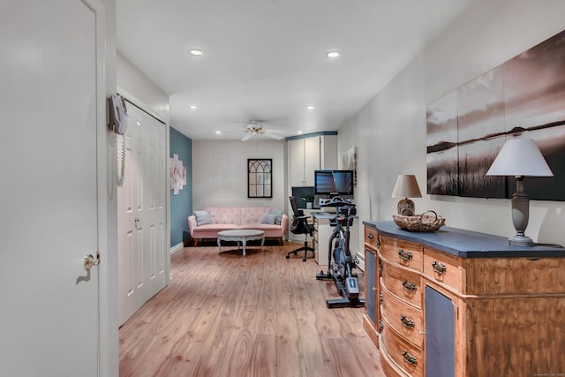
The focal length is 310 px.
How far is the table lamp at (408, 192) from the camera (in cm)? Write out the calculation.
Opposite edges: (406, 174), (406, 215)
Physical size ≈ 34.4 cm
Size in pixels = 215 − 174 = 41 px
Distance = focal length × physical size ÷ size in pixels = 310 × 34.4 ÷ 41 = 260.1 cm
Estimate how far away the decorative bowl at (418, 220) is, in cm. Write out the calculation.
Opposite edges: (393, 220), (445, 220)
Physical size ≈ 33.2 cm
Size in pixels = 445 − 393 = 52 px
Distance = focal length × physical size ÷ size in pixels = 310 × 33.2 ÷ 52 = 197.9 cm
